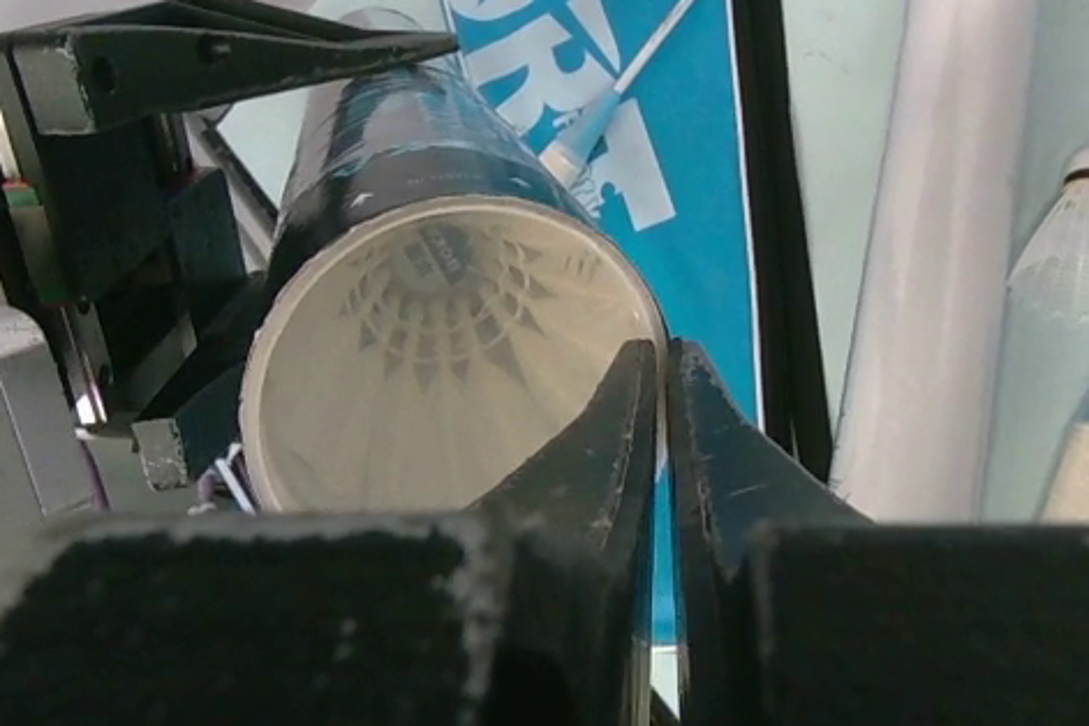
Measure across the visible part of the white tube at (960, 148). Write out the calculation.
True span ≈ 5.9 cm
Edges: (888, 139), (1018, 156)
Span in the image = √((1018 - 888)² + (156 - 139)²) = 131 px
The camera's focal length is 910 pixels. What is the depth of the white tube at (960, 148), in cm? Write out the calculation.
Distance from the camera = focal length · true span / span in the image = 910 · 5.9 / 131 = 41.0 cm
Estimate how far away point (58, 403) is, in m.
0.164
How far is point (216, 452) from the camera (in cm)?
23.4
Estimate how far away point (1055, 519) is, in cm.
38.5
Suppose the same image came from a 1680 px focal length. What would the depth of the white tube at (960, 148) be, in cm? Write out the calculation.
Distance from the camera = focal length · true span / span in the image = 1680 · 5.9 / 131 = 75.7 cm
